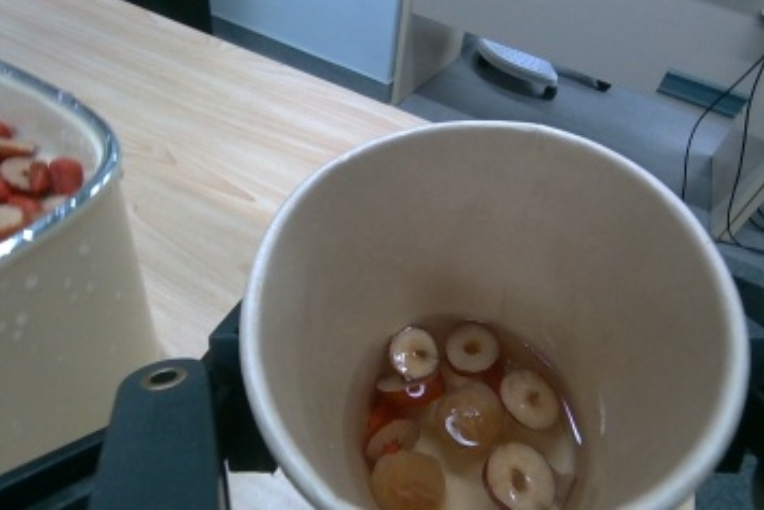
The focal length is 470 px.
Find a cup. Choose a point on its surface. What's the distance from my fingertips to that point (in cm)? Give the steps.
Where the fingertips would meet: at (464, 278), depth ~ 11.2 cm
Cup: at (489, 222), depth ~ 11.7 cm
Forward = object depth - fingertip depth = 11.7 - 11.2 = 0.5 cm
Right of the fingertips ~ 0.7 cm
Down from the fingertips ~ -1.4 cm
Total distance = sqrt(forward**2 + right**2 + down**2) = sqrt(0.5**2 + 0.7**2 + (-1.4)**2) = 1.6 cm
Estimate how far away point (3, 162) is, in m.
0.159
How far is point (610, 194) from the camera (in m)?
0.092
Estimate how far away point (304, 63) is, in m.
1.705
